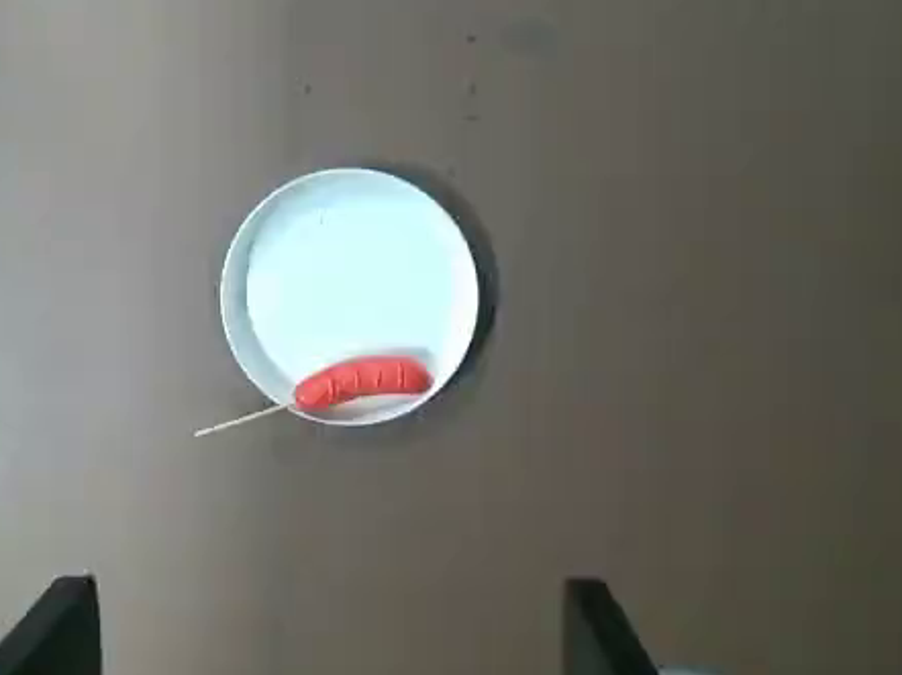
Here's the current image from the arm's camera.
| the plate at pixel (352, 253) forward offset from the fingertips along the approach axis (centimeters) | 43 |
